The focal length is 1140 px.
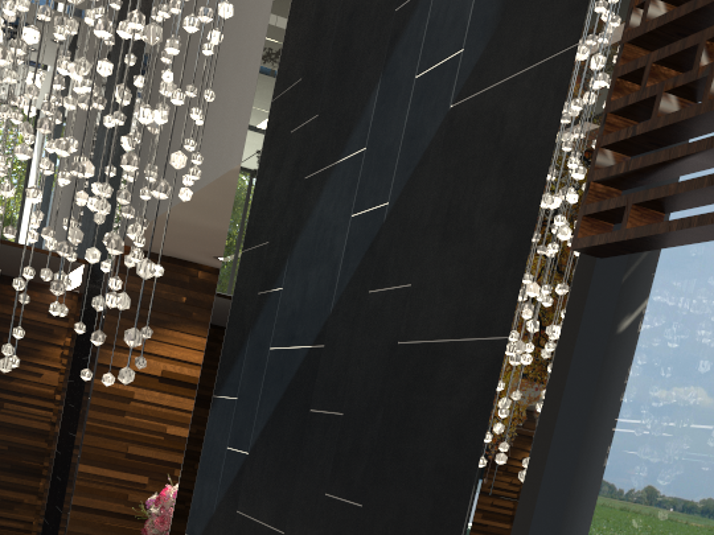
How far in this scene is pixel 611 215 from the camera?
1976mm

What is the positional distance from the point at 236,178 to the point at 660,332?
3.54 metres

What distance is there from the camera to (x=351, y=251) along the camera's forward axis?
3.39 m

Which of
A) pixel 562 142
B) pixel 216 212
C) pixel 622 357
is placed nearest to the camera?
pixel 622 357

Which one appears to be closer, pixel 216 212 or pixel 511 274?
pixel 511 274

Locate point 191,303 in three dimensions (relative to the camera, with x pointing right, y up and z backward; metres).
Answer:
(-1.13, -0.23, -8.04)

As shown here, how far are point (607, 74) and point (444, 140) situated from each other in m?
0.69

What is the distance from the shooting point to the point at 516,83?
8.75 ft

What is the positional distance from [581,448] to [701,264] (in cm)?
35

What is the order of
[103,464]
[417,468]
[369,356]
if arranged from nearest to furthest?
[417,468] < [369,356] < [103,464]

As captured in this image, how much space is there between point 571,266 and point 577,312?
20 cm

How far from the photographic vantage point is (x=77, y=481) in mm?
7683

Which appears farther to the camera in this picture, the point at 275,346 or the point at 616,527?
the point at 275,346

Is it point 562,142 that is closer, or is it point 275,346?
point 562,142

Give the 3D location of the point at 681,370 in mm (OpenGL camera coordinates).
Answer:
(490, -158, -1810)

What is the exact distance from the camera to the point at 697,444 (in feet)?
5.63

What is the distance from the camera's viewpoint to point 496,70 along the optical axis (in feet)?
9.12

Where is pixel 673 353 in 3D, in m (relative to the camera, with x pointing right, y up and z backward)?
(0.48, -0.13, -1.84)

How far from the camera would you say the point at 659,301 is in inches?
75.7

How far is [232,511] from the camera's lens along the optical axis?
3.89 meters

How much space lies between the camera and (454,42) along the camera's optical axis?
3.06 meters

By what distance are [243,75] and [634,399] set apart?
3.61 metres

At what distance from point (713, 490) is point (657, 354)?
0.29m
